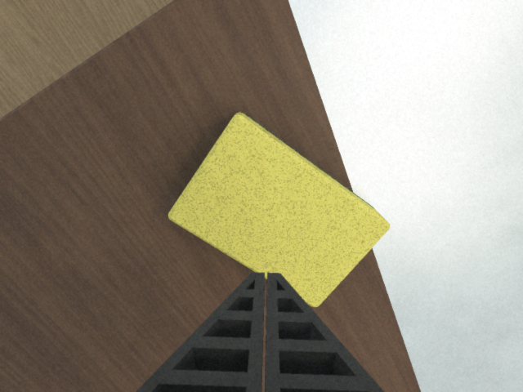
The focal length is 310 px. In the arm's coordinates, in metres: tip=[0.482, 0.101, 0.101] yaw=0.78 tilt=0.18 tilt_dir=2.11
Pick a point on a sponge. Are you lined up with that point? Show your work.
Sponge: at (277, 211)
Where the gripper would land: (262, 215)
Gap right in the picture ≈ 0.008 m
Gap up in the picture ≈ 0.003 m
Picture right, in the arm's axes = (cos(yaw), sin(yaw)) = (cos(0.78), sin(0.78)) = (0.711, 0.703)
Picture up, in the arm's axes = (-sin(yaw), cos(yaw)) = (-0.703, 0.711)
Move = gap right * picture right + gap up * picture up = 0.008 * (0.711, 0.703) + 0.003 * (-0.703, 0.711) = (0.004, 0.008) m
Target = tip + move = (0.482, 0.101) + (0.004, 0.008) = (0.486, 0.109) m
Distance to move = sqrt(0.004^2 + 0.008^2) = 0.009 m
Lined up (within 0.02 m)? 0.009 < 0.02, so yes
